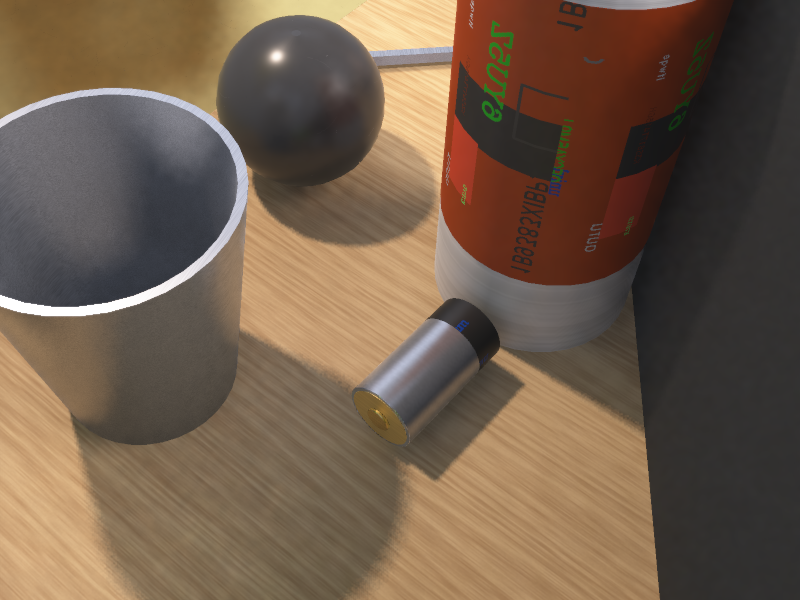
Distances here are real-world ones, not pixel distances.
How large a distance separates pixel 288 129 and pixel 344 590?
16.4 centimetres

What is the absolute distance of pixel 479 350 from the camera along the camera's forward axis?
330 mm

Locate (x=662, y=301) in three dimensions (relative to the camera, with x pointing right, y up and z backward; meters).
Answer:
(0.089, -0.001, -0.325)

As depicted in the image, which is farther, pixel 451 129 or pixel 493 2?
pixel 451 129

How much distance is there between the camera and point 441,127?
425 mm

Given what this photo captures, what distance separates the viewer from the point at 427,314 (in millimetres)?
364

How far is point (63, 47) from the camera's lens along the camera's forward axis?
1.771 m

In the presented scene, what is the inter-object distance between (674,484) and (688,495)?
0.015 m

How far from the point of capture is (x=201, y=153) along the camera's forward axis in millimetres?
301

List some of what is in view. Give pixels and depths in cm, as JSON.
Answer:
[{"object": "ball", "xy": [301, 100], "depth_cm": 35.1}, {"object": "battery", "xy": [426, 371], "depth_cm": 31.9}]

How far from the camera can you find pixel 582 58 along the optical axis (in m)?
0.248

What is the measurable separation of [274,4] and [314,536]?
1.698m

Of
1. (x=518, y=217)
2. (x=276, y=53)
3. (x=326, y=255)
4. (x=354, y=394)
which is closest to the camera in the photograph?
(x=518, y=217)

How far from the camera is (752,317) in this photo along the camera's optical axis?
0.773ft

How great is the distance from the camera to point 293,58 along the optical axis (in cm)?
35.2

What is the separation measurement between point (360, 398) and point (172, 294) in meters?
0.089

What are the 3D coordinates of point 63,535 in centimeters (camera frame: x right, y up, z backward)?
(-10.7, -7.5, -30.8)

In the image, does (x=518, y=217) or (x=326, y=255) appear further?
(x=326, y=255)
